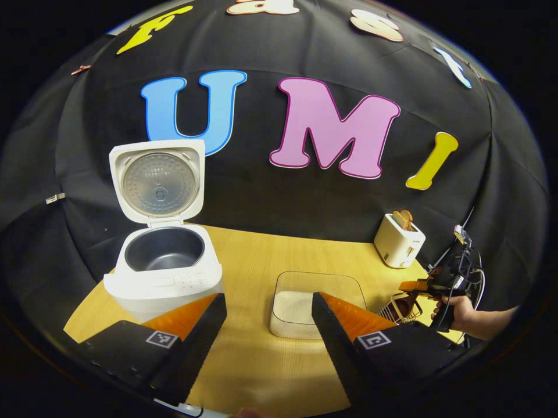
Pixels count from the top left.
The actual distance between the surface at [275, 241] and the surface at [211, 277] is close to 18 inches.
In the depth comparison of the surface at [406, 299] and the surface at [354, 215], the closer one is the surface at [406, 299].
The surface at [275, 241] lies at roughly 28 inches from the camera.
